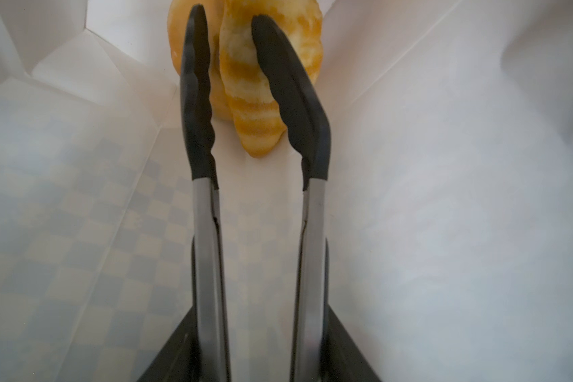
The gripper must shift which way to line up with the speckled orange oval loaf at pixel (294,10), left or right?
right

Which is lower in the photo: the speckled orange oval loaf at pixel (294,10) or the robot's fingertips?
the robot's fingertips

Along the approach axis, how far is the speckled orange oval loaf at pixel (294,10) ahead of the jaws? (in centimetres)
8.7

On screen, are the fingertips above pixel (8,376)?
yes

